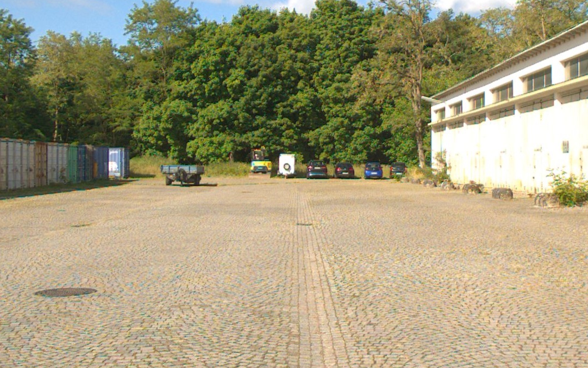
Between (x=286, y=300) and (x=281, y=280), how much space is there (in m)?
1.87

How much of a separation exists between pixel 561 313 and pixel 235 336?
3237mm

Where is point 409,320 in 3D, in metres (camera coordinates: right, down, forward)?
(1.14, 1.28, 8.66)

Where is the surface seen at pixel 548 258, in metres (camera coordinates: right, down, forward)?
(3.85, 1.07, 13.22)

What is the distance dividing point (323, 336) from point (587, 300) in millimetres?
2956

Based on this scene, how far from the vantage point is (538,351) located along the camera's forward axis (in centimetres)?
716

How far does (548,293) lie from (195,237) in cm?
1095

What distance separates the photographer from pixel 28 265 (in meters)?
14.3

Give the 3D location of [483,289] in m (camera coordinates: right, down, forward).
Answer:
(2.25, 1.19, 10.38)

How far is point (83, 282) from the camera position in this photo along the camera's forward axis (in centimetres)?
1201

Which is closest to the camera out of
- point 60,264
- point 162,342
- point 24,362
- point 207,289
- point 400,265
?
point 24,362

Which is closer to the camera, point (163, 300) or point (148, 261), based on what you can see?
point (163, 300)

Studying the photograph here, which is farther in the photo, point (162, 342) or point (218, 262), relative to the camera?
point (218, 262)

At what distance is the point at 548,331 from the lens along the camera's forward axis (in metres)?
7.85

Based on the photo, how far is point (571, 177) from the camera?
26.1 m

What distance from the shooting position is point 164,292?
10935 mm

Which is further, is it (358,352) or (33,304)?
(33,304)

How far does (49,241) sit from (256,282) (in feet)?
31.2

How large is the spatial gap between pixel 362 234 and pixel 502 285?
8870mm

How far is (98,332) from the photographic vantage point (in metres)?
8.31

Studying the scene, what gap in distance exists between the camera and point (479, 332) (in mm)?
7916

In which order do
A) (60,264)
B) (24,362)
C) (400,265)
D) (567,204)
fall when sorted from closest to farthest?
(24,362) → (400,265) → (60,264) → (567,204)

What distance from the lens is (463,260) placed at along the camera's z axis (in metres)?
13.5
